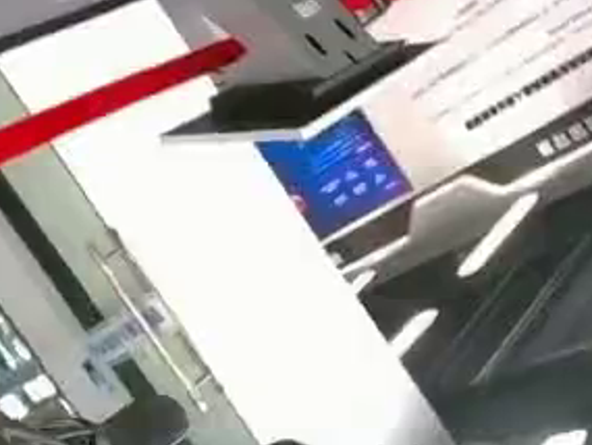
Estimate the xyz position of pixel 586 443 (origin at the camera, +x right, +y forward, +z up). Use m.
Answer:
(1.143, 3.501, -0.871)

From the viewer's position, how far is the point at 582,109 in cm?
669.6

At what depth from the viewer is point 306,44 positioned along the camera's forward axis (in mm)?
1497

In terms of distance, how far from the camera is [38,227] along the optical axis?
3759 millimetres

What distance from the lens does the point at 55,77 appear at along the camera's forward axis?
11.607 feet

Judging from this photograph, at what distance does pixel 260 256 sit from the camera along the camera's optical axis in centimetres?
368.6

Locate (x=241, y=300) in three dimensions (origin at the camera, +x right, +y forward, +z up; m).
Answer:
(-0.214, 3.578, -0.311)

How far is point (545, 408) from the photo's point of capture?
13.043 feet

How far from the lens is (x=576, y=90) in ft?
22.036

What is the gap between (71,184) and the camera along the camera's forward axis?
342.1cm

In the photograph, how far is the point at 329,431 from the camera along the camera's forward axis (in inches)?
142.89

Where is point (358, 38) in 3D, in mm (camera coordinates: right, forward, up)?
(109, 1572, 321)
